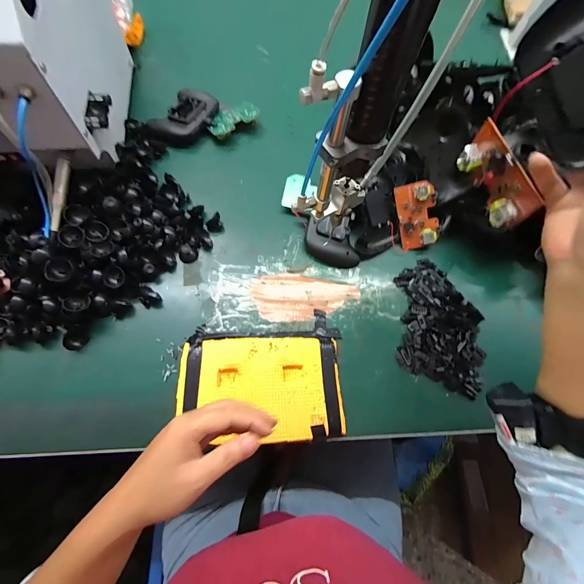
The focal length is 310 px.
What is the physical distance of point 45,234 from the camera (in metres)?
0.399

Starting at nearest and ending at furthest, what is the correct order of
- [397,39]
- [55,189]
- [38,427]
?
[397,39]
[38,427]
[55,189]

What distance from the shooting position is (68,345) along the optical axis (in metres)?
0.387

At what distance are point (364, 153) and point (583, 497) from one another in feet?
1.044

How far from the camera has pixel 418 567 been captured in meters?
0.985

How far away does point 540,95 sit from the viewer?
0.802ft

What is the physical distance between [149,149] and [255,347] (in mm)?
379

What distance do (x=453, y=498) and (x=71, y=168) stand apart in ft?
4.314

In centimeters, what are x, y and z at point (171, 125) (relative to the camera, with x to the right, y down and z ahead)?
(-20.3, -28.1, 52.7)

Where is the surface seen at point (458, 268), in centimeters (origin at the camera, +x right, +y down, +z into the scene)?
(26.0, -3.7, 48.8)

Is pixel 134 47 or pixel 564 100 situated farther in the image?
pixel 134 47

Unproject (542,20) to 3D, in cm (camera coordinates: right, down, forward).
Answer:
(17.9, -19.3, 22.3)

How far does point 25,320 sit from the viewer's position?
394 mm

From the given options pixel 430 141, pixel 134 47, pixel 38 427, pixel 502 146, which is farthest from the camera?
pixel 134 47

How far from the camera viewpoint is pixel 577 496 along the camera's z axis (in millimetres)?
249

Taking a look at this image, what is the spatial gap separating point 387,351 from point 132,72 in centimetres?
66.5

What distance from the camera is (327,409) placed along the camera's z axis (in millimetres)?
375

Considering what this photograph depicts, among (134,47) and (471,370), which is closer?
(471,370)

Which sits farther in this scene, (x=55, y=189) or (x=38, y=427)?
(x=55, y=189)

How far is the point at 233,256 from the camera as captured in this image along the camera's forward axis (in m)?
0.466

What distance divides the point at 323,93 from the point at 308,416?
324mm

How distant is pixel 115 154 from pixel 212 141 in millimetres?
154

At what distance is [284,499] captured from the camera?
0.420 meters
